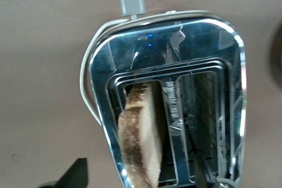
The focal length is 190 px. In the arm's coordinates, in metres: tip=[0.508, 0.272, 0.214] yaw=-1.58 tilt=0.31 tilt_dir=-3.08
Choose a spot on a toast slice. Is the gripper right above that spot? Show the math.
Toast slice: at (141, 137)
Going straight down, the gripper lands at: (142, 162)
Offset right in the picture ≈ 0.000 m
Offset up in the picture ≈ 0.020 m
Picture right, in the arm's axes = (cos(yaw), sin(yaw)) = (cos(-1.58), sin(-1.58)) = (-0.009, -1.000)
Picture up, in the arm's axes = (-sin(yaw), cos(yaw)) = (1.000, -0.009)
Move = offset right × picture right + offset up × picture up = 0.000 × (-0.009, -1.000) + 0.020 × (1.000, -0.009) = (0.020, 0.000) m
Target = tip + move = (0.508, 0.272) + (0.020, 0.000) = (0.528, 0.272) m
Distance to move = √(0.020² + 0.000²) = 0.02000 m
Lined up (within 0.02 m)? 0.02000 ≥ 0.02, so no
